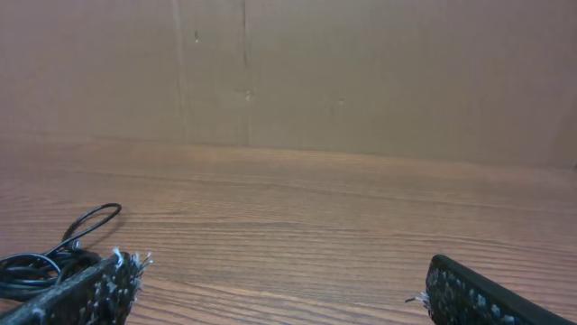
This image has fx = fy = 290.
Q: How far off is the point at <543, 32> from whoever took this picture? [mm] Number only.
A: 487
Q: Distance of the point at <347, 236> from the lens? [mm] Number only.
A: 380
Q: Estimate the camera's range to the point at <334, 220>. [mm] Number only.
A: 412
Q: Given the point at <98, 308> and the point at <115, 223>, return the one farther from the camera.
A: point at <115, 223>
Q: Please give distance of the point at <74, 119> from the point at <98, 308>. [mm] Number only.
A: 770
